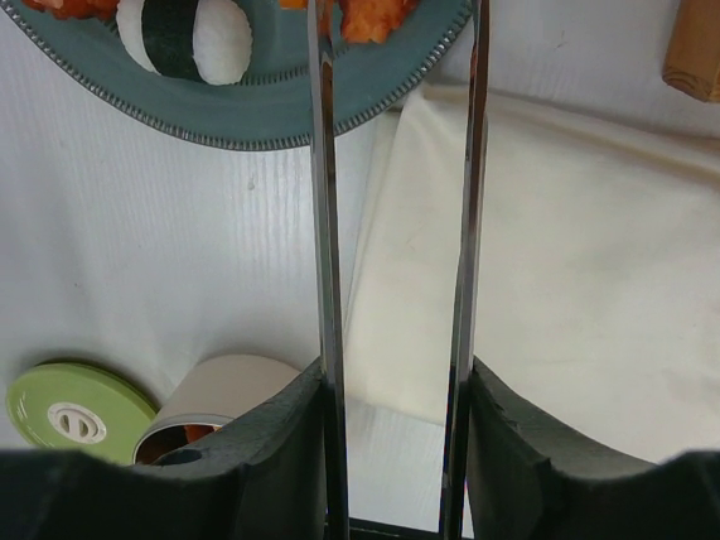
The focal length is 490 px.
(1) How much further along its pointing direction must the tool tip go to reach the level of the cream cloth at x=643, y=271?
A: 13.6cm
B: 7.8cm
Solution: B
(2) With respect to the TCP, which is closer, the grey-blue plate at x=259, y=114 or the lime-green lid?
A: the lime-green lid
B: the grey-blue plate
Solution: B
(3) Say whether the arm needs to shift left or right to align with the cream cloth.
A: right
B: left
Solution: A
